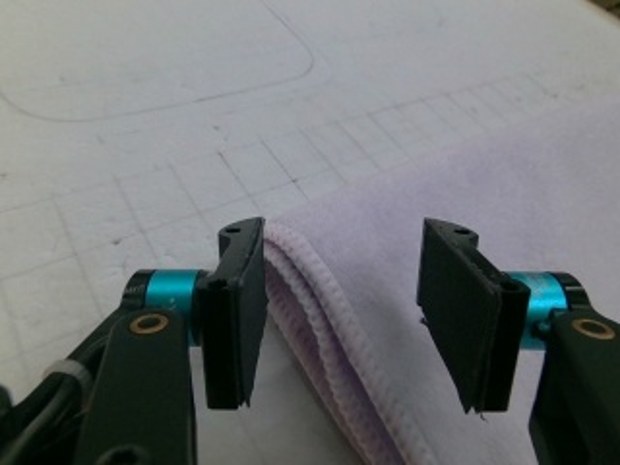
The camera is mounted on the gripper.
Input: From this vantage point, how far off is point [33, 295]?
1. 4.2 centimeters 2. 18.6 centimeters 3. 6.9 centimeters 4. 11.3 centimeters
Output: 4
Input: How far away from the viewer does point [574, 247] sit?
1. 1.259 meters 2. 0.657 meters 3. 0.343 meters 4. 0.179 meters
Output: 4
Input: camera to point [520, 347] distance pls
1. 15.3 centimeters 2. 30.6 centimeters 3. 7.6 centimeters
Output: 3
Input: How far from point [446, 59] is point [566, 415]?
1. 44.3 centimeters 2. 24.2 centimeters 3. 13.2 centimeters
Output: 2
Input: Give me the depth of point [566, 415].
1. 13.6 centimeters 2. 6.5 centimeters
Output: 2
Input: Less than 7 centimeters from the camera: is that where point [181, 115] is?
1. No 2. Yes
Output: 1
